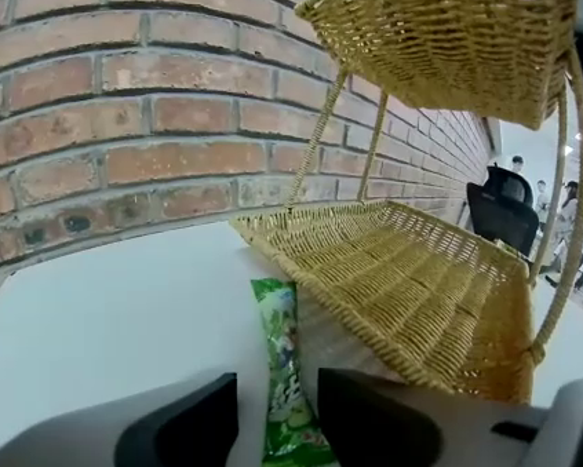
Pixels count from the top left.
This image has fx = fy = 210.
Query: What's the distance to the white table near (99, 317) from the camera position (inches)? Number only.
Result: 4.7
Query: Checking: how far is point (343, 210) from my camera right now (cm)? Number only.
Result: 26.5
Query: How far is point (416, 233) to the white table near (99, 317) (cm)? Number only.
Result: 36.3
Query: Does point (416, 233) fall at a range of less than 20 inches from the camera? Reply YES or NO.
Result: YES
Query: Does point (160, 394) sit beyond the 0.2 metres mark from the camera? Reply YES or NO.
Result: NO
